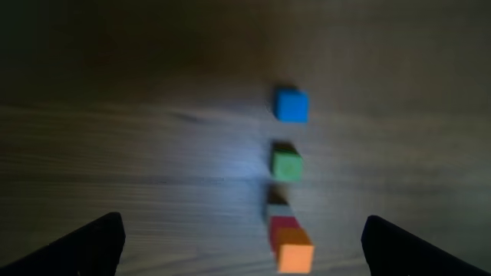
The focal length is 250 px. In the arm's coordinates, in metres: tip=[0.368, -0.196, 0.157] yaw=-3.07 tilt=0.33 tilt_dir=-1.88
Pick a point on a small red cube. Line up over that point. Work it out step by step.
Small red cube: at (283, 225)
Spot straight below the gripper: (230, 148)
Gap right in the image ~ 0.047 m
Gap up in the image ~ -0.063 m
Image right, in the arm's axes = (cos(yaw), sin(yaw)) = (cos(-3.07), sin(-3.07)) = (-0.997, -0.072)
Image up, in the arm's axes = (-sin(yaw), cos(yaw)) = (0.072, -0.997)
Move = gap right * image right + gap up * image up = 0.047 * (-0.997, -0.072) + (-0.063) * (0.072, -0.997) = (-0.051, 0.059) m
Goal = tip + move = (0.368, -0.196) + (-0.051, 0.059) = (0.317, -0.137) m
Length of the move = sqrt((-0.051)**2 + 0.059**2) = 0.078 m
Lined up before moving (within 0.02 m)? 0.078 >= 0.02, so no
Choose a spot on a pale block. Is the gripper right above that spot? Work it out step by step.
Pale block: at (278, 207)
Spot straight below the gripper: (230, 148)
Gap right in the image ~ 0.050 m
Gap up in the image ~ -0.064 m
Image right, in the arm's axes = (cos(yaw), sin(yaw)) = (cos(-3.07), sin(-3.07)) = (-0.997, -0.072)
Image up, in the arm's axes = (-sin(yaw), cos(yaw)) = (0.072, -0.997)
Move = gap right * image right + gap up * image up = 0.050 * (-0.997, -0.072) + (-0.064) * (0.072, -0.997) = (-0.054, 0.060) m
Goal = tip + move = (0.368, -0.196) + (-0.054, 0.060) = (0.314, -0.136) m
Length of the move = sqrt((-0.054)**2 + 0.060**2) = 0.081 m
Lined up (within 0.02 m)? 0.081 >= 0.02, so no
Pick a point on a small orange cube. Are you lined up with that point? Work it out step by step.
Small orange cube: at (295, 257)
Spot straight below the gripper: (230, 148)
Gap right in the image ~ 0.050 m
Gap up in the image ~ -0.076 m
Image right, in the arm's axes = (cos(yaw), sin(yaw)) = (cos(-3.07), sin(-3.07)) = (-0.997, -0.072)
Image up, in the arm's axes = (-sin(yaw), cos(yaw)) = (0.072, -0.997)
Move = gap right * image right + gap up * image up = 0.050 * (-0.997, -0.072) + (-0.076) * (0.072, -0.997) = (-0.055, 0.072) m
Goal = tip + move = (0.368, -0.196) + (-0.055, 0.072) = (0.313, -0.124) m
Length of the move = sqrt((-0.055)**2 + 0.072**2) = 0.091 m
Lined up (within 0.02 m)? 0.091 >= 0.02, so no
